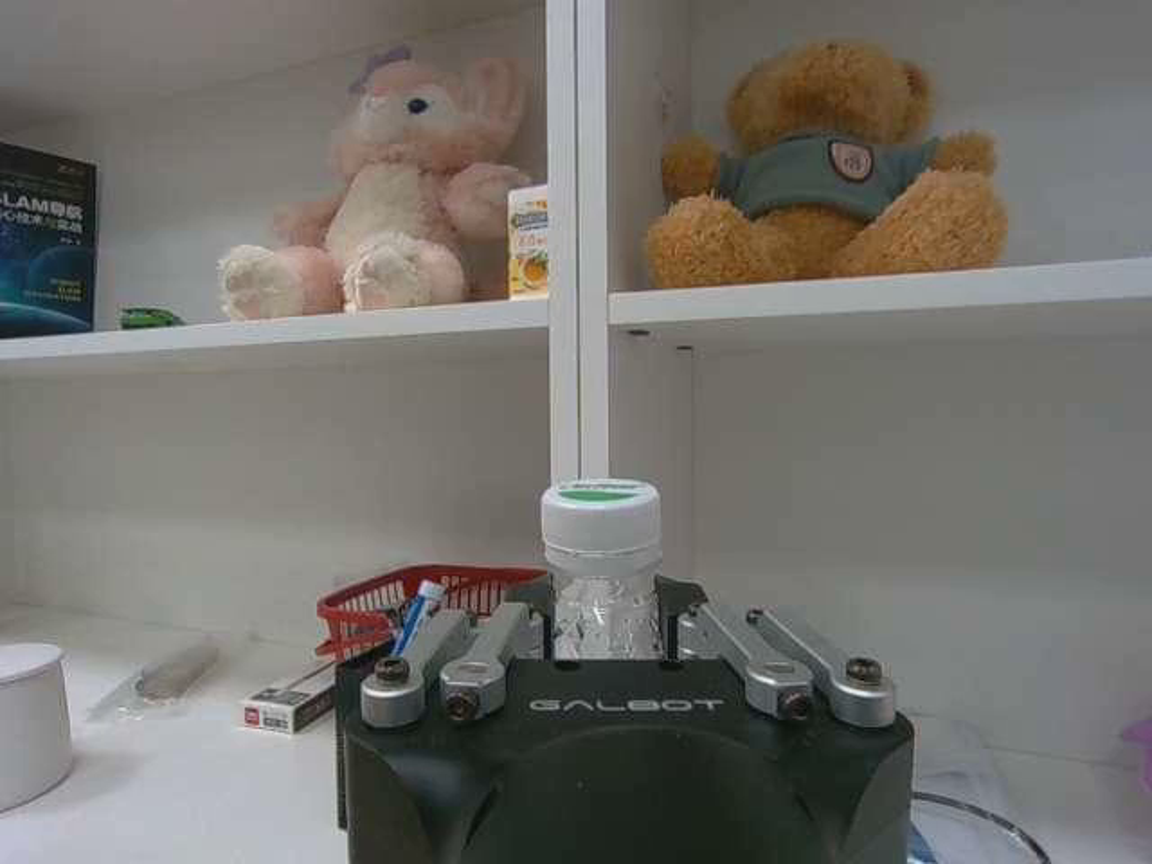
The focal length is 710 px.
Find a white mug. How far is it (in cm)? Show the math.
Location: (27, 722)
Edge pixels: (36, 643), (36, 798)
Span in the image = 798 − 643 = 155 px
Actual span ≈ 10.8 cm
Depth = focal length × actual span ÷ span in the image = 710 × 10.8 ÷ 155 = 49.5 cm
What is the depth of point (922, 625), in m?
0.580
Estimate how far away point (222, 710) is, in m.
0.651
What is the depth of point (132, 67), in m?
0.794
